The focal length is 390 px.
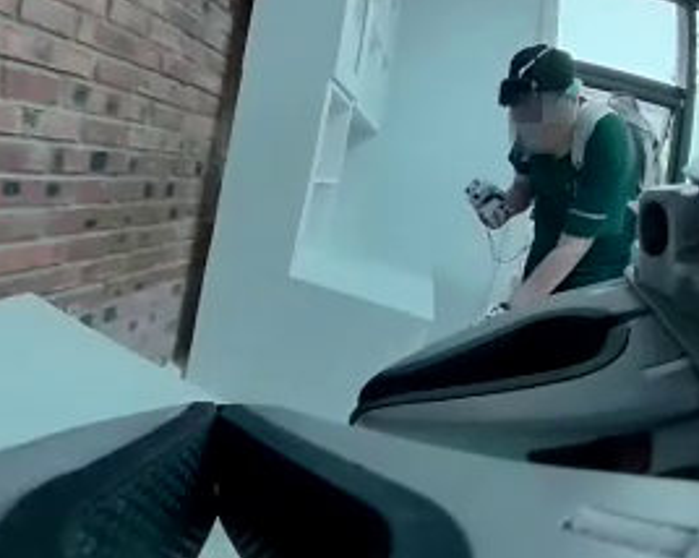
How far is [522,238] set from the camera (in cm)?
206.7

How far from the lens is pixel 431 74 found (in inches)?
75.54

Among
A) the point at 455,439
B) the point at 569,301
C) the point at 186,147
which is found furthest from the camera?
the point at 186,147

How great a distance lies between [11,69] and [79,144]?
190mm

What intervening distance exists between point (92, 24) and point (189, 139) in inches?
16.00

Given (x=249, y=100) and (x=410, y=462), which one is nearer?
(x=410, y=462)

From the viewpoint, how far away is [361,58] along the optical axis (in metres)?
1.071

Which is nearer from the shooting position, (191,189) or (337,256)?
(191,189)

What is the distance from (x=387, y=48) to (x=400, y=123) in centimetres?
45.0

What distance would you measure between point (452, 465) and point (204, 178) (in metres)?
1.048

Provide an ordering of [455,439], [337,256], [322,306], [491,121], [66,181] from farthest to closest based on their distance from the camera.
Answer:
1. [491,121]
2. [337,256]
3. [322,306]
4. [66,181]
5. [455,439]

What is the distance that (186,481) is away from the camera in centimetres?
9.0

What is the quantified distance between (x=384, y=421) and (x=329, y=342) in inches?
35.34

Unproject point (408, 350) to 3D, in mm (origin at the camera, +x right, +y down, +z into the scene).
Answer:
(140, 169, 981)

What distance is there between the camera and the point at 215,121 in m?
0.956

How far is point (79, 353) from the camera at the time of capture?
0.423 metres

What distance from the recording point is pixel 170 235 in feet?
3.031

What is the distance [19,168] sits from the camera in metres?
0.434

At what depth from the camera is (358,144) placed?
2000mm

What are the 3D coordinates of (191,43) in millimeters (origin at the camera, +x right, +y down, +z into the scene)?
(-333, -546, 752)

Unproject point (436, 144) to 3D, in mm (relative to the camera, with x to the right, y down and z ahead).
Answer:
(461, -658, 1994)

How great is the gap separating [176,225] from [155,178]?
173 mm

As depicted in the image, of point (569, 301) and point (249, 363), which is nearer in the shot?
point (569, 301)
